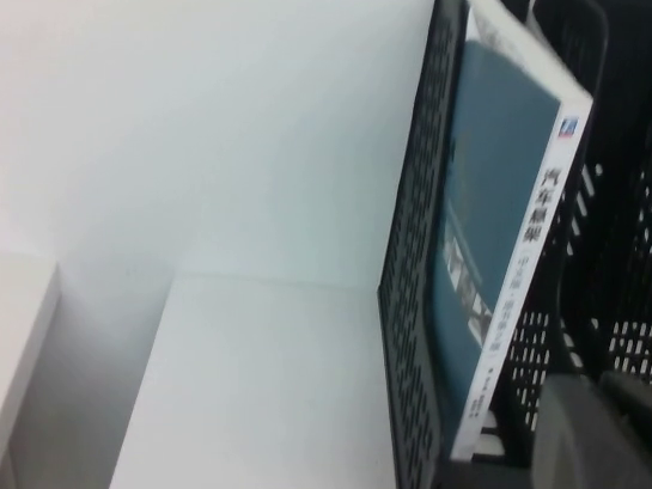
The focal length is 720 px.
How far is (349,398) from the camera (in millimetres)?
549

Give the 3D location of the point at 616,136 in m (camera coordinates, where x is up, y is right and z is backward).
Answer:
(0.080, 0.215, -0.544)

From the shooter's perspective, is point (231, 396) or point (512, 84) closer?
point (512, 84)

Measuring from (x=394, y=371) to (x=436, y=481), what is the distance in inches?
6.23

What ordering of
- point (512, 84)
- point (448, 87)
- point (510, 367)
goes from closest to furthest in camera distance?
point (512, 84) → point (448, 87) → point (510, 367)

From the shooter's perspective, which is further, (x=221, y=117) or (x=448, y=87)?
(x=221, y=117)

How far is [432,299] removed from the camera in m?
0.45

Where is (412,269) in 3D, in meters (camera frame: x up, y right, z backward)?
(-0.017, 0.060, -0.501)

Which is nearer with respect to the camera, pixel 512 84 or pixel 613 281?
pixel 512 84

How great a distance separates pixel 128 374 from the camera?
2.286ft

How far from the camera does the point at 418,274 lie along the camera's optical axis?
47.4 cm

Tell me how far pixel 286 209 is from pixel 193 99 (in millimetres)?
118

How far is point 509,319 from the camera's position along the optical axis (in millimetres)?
350

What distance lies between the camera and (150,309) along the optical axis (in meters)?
0.66

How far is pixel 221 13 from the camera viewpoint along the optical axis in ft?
1.70

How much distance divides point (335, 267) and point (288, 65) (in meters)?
0.18

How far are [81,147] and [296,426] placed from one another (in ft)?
0.90

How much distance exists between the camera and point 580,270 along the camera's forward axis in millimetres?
595

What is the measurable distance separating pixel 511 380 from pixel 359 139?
21.9cm

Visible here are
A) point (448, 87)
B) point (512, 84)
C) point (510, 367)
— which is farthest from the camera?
point (510, 367)

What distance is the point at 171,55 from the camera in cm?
53.4

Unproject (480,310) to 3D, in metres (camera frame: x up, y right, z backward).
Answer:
(-0.033, 0.077, -0.365)

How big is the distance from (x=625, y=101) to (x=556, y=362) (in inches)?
7.70
